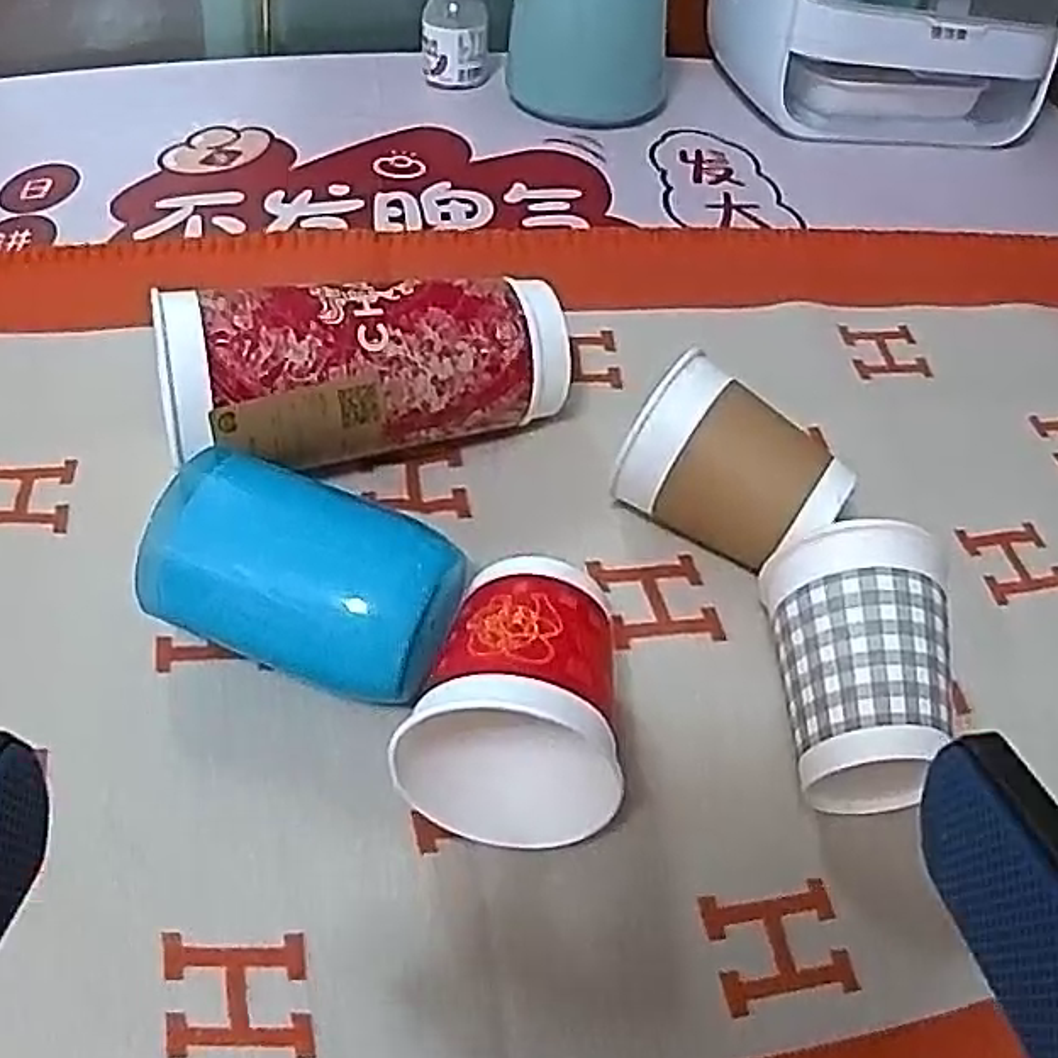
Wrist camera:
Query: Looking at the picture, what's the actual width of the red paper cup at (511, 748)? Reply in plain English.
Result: 6.2 cm wide.
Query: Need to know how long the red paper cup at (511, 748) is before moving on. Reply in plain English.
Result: Approximately 9.3 cm.
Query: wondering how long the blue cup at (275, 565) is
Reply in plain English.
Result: Maybe 11.0 cm.
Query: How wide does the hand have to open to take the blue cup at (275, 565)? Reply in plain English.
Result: 6.8 cm
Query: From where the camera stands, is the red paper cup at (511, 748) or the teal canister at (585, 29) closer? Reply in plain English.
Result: Pretty sure it's the red paper cup.
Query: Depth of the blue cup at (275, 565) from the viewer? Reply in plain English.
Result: Its depth is about 35.0 cm.
